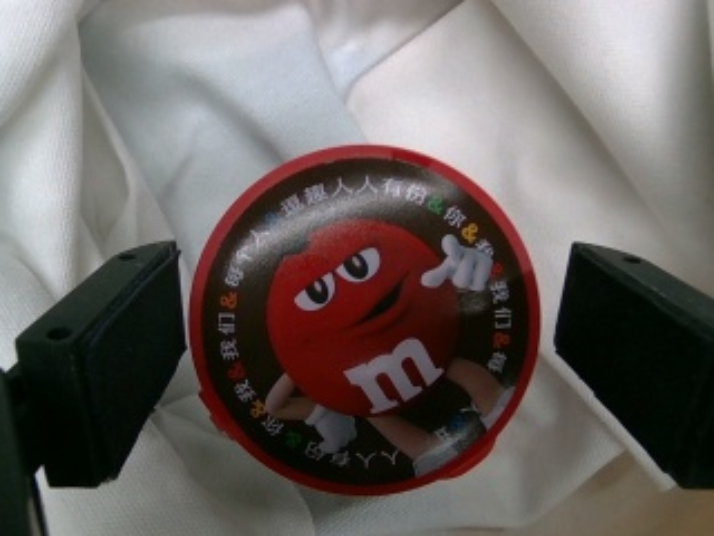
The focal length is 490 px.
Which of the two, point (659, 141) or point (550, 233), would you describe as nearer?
point (659, 141)

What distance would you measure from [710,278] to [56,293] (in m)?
0.185

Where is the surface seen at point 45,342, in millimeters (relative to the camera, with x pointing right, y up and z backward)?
(-41, -10, -62)

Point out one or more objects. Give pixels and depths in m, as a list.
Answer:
- round red candy tin [364, 345]: 0.085 m

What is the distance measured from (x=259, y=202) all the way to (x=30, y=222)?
0.070 meters

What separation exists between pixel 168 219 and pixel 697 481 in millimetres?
149

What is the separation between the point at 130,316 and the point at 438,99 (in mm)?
125

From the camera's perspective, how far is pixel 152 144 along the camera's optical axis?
0.158 m

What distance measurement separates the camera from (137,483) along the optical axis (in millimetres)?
102

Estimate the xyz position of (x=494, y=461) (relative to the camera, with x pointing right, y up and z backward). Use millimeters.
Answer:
(43, -60, -152)

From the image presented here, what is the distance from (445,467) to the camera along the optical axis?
8.9cm

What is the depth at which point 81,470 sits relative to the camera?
0.068 metres

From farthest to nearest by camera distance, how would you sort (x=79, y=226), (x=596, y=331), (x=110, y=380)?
(x=79, y=226), (x=596, y=331), (x=110, y=380)

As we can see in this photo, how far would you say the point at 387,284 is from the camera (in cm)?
8.5

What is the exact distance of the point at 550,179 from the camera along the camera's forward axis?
16.2cm

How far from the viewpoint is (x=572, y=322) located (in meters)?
0.099

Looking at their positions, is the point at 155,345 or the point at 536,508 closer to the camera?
the point at 155,345

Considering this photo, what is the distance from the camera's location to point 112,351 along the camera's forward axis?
0.071 meters
